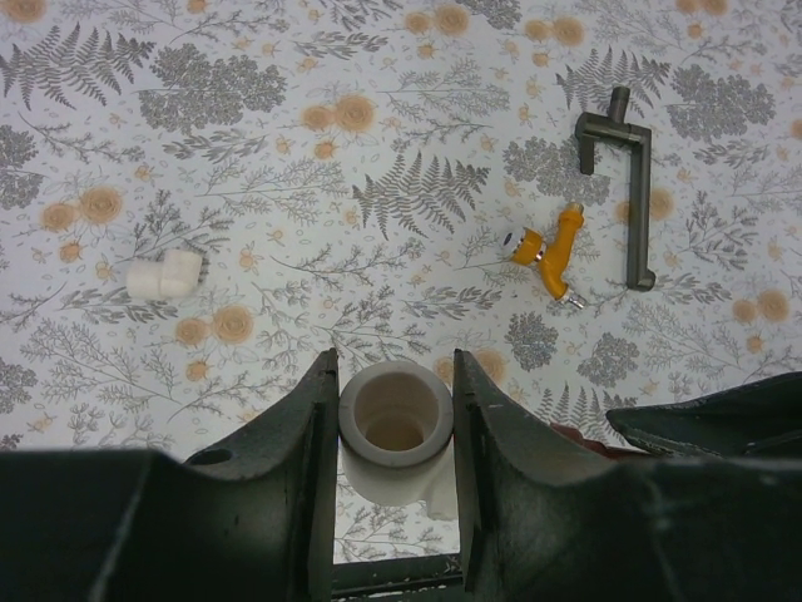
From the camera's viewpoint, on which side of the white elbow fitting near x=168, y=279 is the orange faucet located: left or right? right
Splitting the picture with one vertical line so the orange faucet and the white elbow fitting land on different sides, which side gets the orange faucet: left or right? right
